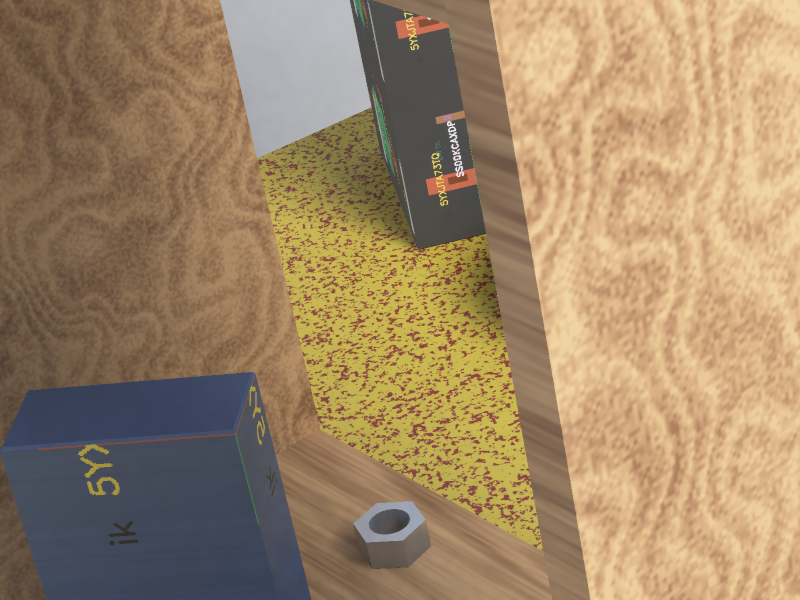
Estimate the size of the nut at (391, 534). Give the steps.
True size ≈ 2.1 cm
Edges: (358, 542), (426, 527)
Size in pixels = sqrt((426 - 358)^2 + (542 - 527)^2) = 70 px
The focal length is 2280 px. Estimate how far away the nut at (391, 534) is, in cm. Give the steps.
Depth = focal length * true size / size in pixels = 2280 * 2.1 / 70 = 68.4 cm
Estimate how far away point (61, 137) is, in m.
0.650
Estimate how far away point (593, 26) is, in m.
0.310
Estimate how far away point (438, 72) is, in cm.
82.4
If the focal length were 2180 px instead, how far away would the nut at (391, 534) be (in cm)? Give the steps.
Depth = focal length * true size / size in pixels = 2180 * 2.1 / 70 = 65.4 cm
